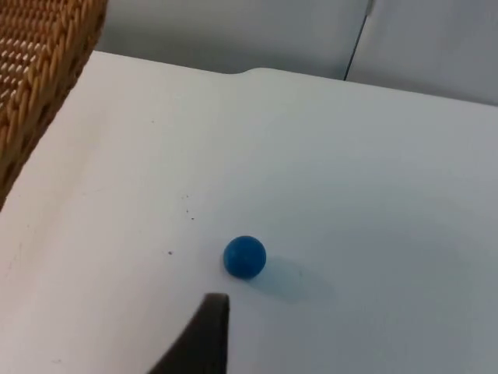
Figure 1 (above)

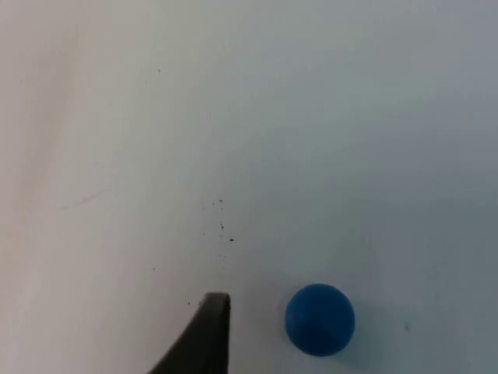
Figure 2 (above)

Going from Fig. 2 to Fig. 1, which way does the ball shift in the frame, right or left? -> left
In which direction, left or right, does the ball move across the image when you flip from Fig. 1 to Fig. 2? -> right
